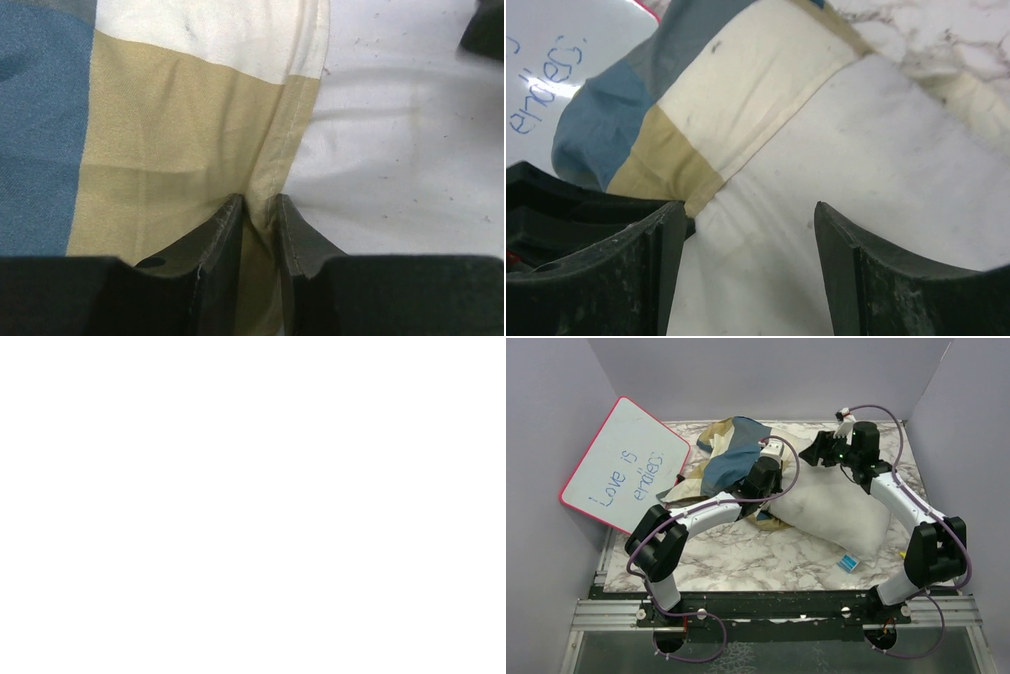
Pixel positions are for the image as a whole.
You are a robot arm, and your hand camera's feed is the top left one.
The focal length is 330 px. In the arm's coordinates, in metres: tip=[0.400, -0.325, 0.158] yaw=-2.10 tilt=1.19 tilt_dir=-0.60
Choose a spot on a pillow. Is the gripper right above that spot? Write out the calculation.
Pillow: pixel (187, 119)
Spot straight below the gripper: (259, 201)
Error right in the image ~ -0.033 m
Error up in the image ~ 0.031 m
Image right, in the arm's axes = (cos(yaw), sin(yaw)) = (cos(-2.10), sin(-2.10)) = (-0.505, -0.863)
Image up, in the arm's axes = (-sin(yaw), cos(yaw)) = (0.863, -0.505)
Move = error right * image right + error up * image up = -0.033 * (-0.505, -0.863) + 0.031 * (0.863, -0.505) = (0.043, 0.013) m
New position = tip + move = (0.400, -0.325) + (0.043, 0.013) = (0.443, -0.312) m
Distance to move = sqrt(0.043**2 + 0.013**2) = 0.045 m
Lined up (within 0.02 m)? 0.045 >= 0.02, so no
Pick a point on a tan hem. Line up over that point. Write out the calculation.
Tan hem: pixel (273, 163)
Spot straight below the gripper: (259, 201)
Error right in the image ~ 0.003 m
Error up in the image ~ 0.013 m
Image right, in the arm's axes = (cos(yaw), sin(yaw)) = (cos(-2.10), sin(-2.10)) = (-0.505, -0.863)
Image up, in the arm's axes = (-sin(yaw), cos(yaw)) = (0.863, -0.505)
Move = error right * image right + error up * image up = 0.003 * (-0.505, -0.863) + 0.013 * (0.863, -0.505) = (0.010, -0.009) m
New position = tip + move = (0.400, -0.325) + (0.010, -0.009) = (0.410, -0.334) m
Distance to move = sqrt(0.010**2 + (-0.009)**2) = 0.013 m
Lined up already (within 0.02 m)? 0.013 < 0.02, so yes
